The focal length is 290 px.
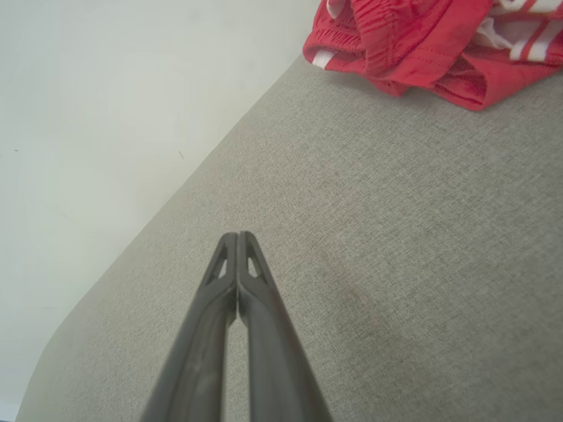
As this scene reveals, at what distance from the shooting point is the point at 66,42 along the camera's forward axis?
440 millimetres

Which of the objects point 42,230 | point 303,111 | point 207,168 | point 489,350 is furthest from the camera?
point 42,230

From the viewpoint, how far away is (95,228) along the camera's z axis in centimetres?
59.8

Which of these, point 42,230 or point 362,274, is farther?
point 42,230

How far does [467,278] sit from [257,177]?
19.9 centimetres

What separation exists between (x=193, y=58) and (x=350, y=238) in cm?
47.1

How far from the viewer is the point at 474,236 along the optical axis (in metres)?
0.138

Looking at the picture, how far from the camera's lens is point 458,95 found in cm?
16.9

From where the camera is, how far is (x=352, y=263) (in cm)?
16.7

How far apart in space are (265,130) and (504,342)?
29.7cm

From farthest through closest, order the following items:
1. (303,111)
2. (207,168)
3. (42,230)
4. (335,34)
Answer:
(42,230)
(207,168)
(303,111)
(335,34)

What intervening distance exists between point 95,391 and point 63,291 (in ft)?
1.726

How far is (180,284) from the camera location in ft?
0.870

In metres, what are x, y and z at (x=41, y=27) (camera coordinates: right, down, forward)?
(-0.375, -0.292, 0.421)

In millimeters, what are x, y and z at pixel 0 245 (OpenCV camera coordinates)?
(-622, 74, 556)

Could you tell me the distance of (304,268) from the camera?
18.5 cm

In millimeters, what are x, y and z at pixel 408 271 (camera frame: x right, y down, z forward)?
(62, 30, 146)

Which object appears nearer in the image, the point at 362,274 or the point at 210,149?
the point at 362,274

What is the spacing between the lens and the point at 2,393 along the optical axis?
0.734 m

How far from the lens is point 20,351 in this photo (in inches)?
27.08

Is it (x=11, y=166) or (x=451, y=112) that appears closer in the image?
(x=451, y=112)

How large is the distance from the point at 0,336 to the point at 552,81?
3.582ft

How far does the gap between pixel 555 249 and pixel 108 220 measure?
0.683 m
